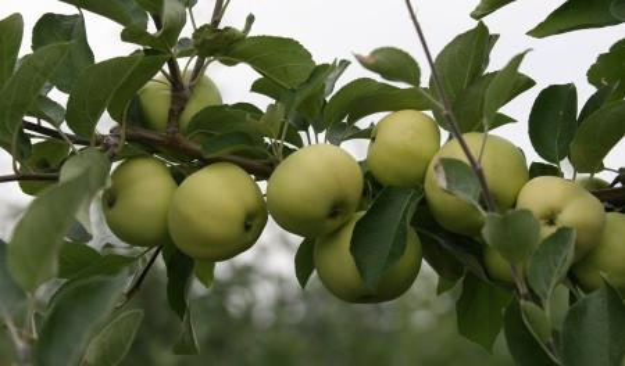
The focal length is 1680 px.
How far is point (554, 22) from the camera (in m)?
1.206
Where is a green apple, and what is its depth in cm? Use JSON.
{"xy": [496, 176], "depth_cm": 111.4}
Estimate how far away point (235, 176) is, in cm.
115.7
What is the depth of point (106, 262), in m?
1.260
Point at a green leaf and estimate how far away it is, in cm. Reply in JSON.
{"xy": [53, 221], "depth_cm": 88.0}
